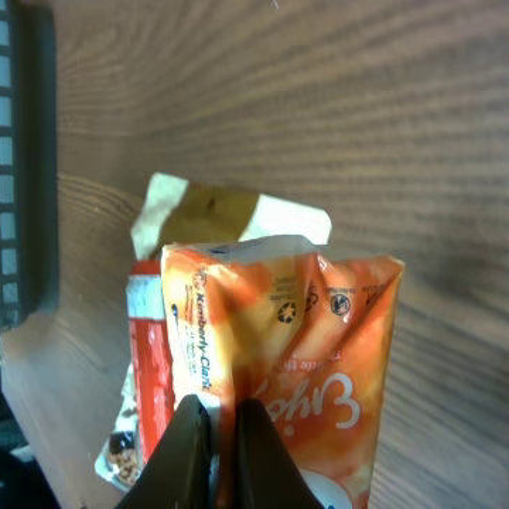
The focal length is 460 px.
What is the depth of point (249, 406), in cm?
8.6
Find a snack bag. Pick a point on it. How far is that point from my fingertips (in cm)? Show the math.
Where the fingertips would meet: at (228, 421), depth ≈ 9.5 cm
Snack bag: at (279, 311), depth ≈ 8.9 cm
Forward = object depth - fingertip depth = 8.9 - 9.5 = -0.6 cm
Right of the fingertips ≈ 1.0 cm
Down from the fingertips ≈ -2.3 cm
Distance = sqrt(forward^2 + right^2 + down^2) = sqrt((-0.6)^2 + 1.0^2 + (-2.3)^2) = 2.6 cm
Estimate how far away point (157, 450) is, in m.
0.07
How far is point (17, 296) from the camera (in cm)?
47.7
